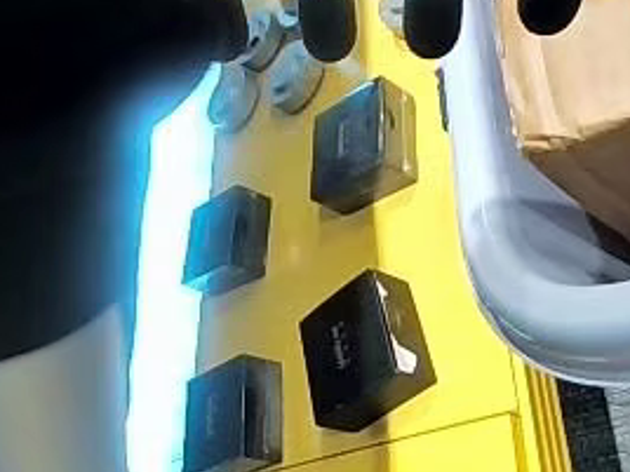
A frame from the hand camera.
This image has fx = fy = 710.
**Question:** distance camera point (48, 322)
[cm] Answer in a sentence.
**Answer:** From where the picture was taken, point (48, 322) is about 7.1 centimeters away.

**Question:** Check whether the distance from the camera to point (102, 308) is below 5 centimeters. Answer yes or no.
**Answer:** No.

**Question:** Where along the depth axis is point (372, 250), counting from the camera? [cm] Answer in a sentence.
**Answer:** The camera sees point (372, 250) at a depth of 67.8 centimeters.

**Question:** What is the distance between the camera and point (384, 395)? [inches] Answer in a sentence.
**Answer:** Point (384, 395) has a depth from the camera of 23.6 inches.

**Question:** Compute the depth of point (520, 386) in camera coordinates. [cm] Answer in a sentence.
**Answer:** In camera coordinates, point (520, 386) has a depth of 58.2 centimeters.

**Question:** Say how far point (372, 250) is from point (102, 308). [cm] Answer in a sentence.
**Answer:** The Euclidean distance from point (372, 250) to point (102, 308) measures 60.8 centimeters.

